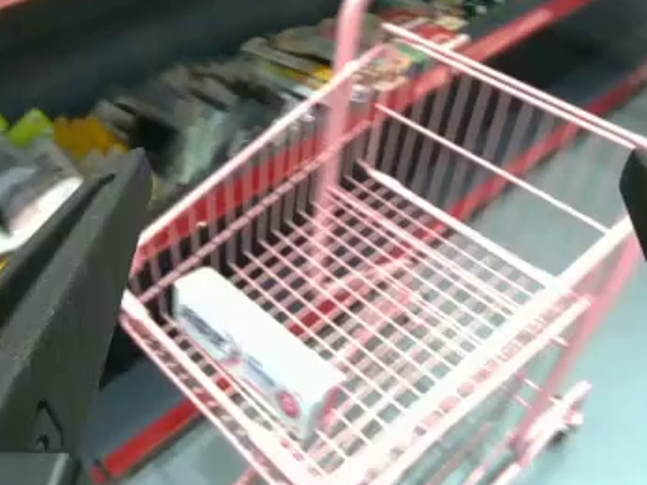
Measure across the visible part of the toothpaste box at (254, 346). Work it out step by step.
Real span ≈ 7.1 cm
Edges: (230, 373), (277, 323)
Span in pixels = √((277 − 230)² + (373 − 323)²) = 69 px
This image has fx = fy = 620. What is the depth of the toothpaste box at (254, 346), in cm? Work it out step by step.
Depth = focal length × real span / span in pixels = 620 × 7.1 / 69 = 63.8 cm
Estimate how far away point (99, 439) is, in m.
1.074
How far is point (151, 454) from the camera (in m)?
1.175
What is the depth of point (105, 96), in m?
1.075
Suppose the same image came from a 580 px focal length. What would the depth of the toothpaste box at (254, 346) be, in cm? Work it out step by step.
Depth = focal length × real span / span in pixels = 580 × 7.1 / 69 = 59.7 cm
